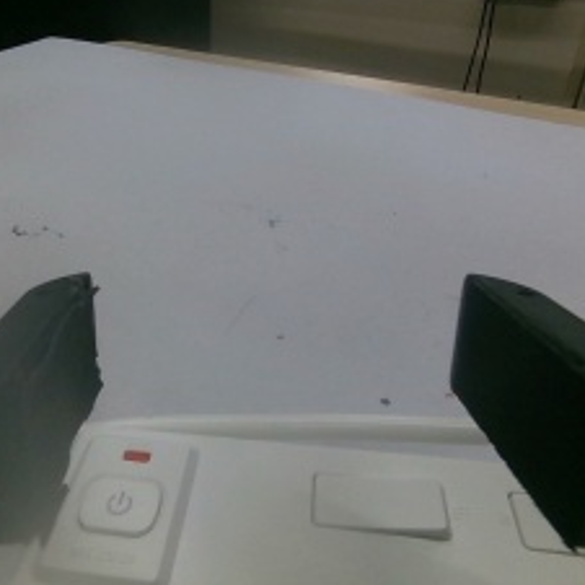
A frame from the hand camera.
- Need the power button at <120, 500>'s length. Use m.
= 0.02
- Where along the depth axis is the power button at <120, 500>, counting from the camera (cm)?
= 13
